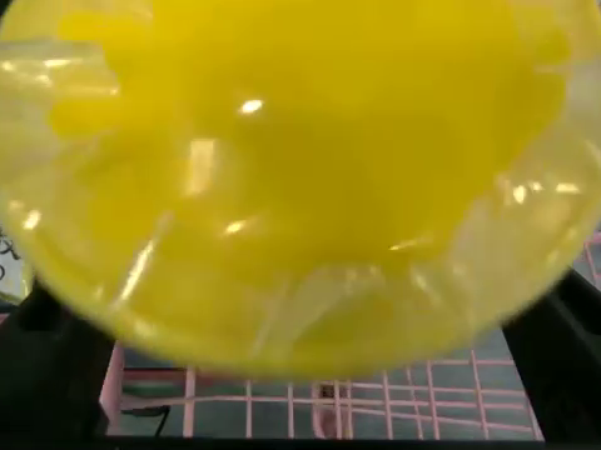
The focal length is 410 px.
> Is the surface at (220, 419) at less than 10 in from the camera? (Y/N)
N.
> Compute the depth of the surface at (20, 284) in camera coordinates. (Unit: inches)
15.2 in.
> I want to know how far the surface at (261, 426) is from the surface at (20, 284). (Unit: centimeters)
56.1 cm.
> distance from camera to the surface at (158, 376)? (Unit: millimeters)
785 mm.
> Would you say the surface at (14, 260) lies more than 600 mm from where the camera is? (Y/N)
N.
